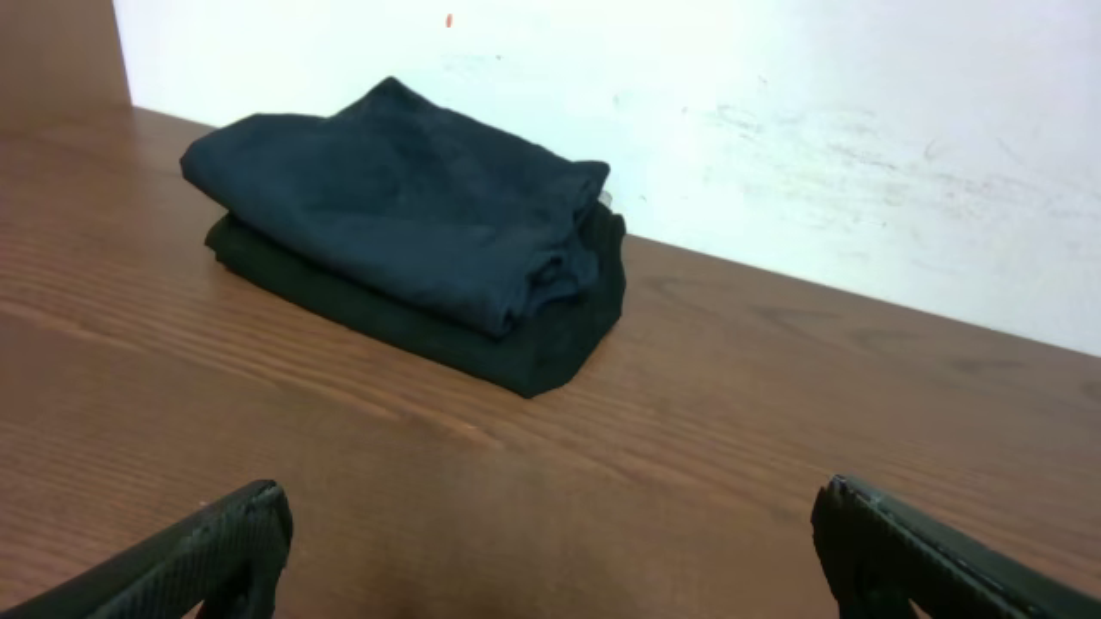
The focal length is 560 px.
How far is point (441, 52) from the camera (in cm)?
55.3
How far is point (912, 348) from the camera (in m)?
0.54
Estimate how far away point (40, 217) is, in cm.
41.5
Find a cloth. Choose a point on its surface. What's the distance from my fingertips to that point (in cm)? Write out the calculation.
Where the fingertips would meet: at (549, 508), depth ≈ 9.5 cm
Cloth: at (410, 196), depth ≈ 43.1 cm
Forward = object depth − fingertip depth = 43.1 − 9.5 = 33.6 cm
Right of the fingertips ≈ -11.1 cm
Down from the fingertips ≈ -12.1 cm
Total distance = √(forward² + right² + down²) = √(33.6² + (-11.1)² + (-12.1)²) = 37.4 cm
